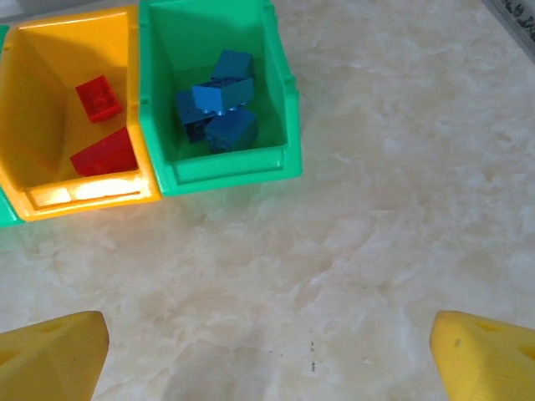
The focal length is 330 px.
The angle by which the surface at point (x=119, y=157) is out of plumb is 17 degrees.
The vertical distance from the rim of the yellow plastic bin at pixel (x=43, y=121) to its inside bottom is 0.07 meters.
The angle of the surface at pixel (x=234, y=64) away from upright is 89 degrees.
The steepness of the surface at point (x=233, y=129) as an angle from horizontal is 3 degrees.
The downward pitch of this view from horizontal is 66 degrees.
